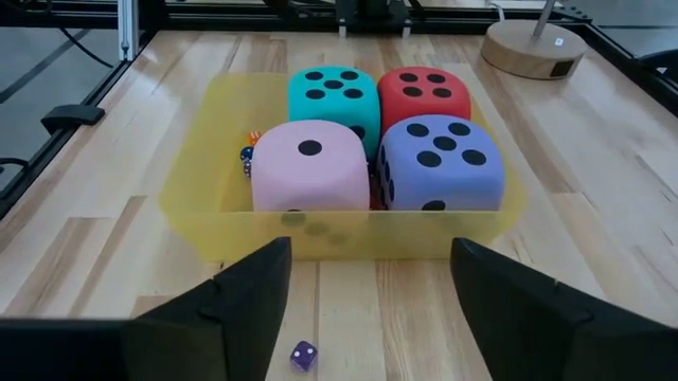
Depth-wise, of pixel (222, 184) and pixel (190, 17), the nearer is pixel (222, 184).
Along the camera's viewing axis, pixel (293, 266) is 272 millimetres out.
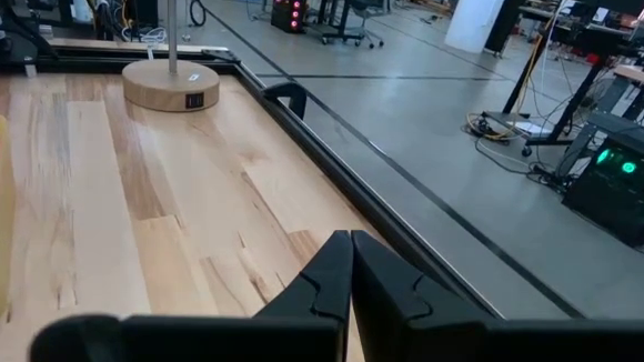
Depth-wise, of pixel (358, 74) and pixel (616, 38), the nearer is pixel (616, 38).
Along the camera's viewing axis, pixel (386, 133) is 2755 millimetres out.
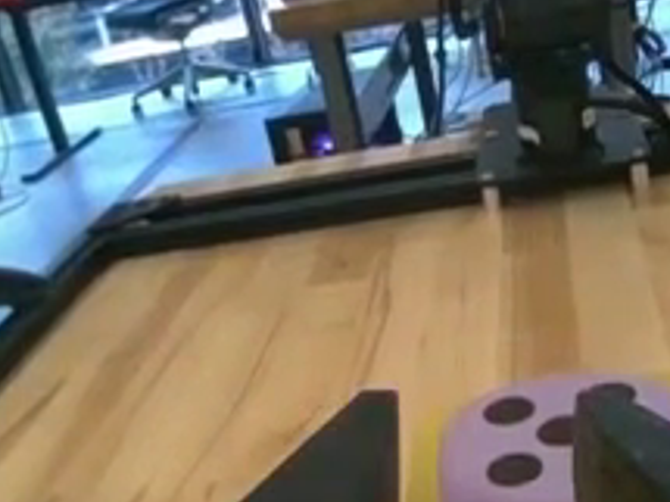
Depth-wise, of pixel (627, 478) and pixel (335, 4), the nearer is pixel (627, 478).
Along the camera's viewing axis, pixel (26, 207) is 4249 millimetres out.
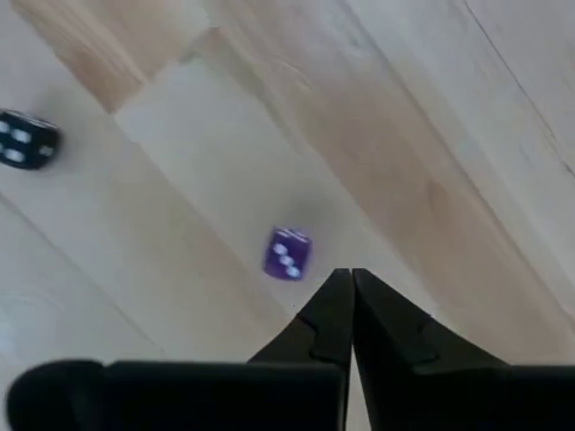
Along the camera's viewing axis, pixel (254, 159) is 128 millimetres out.
